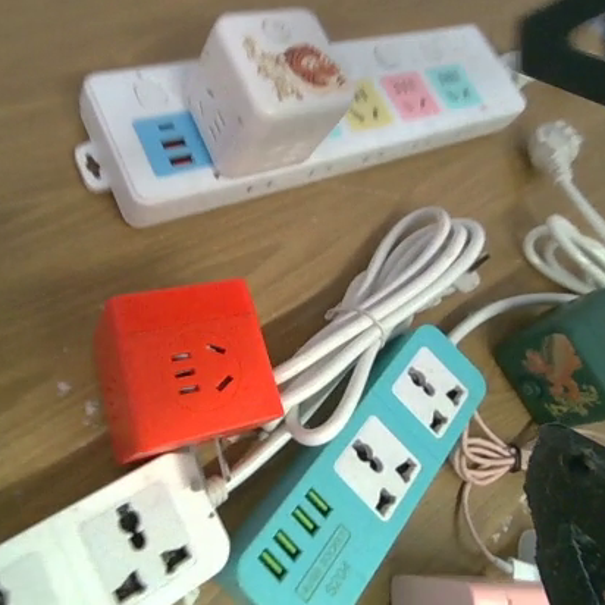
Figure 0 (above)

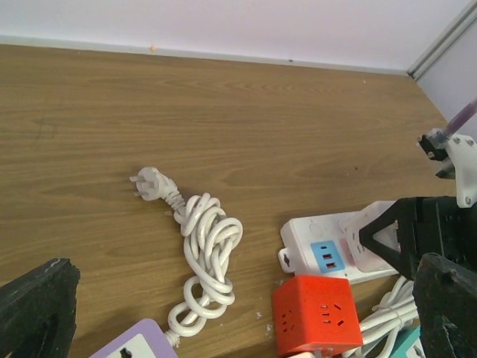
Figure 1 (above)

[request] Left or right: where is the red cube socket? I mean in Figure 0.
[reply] Left
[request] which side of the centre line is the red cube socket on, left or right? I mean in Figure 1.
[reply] Right
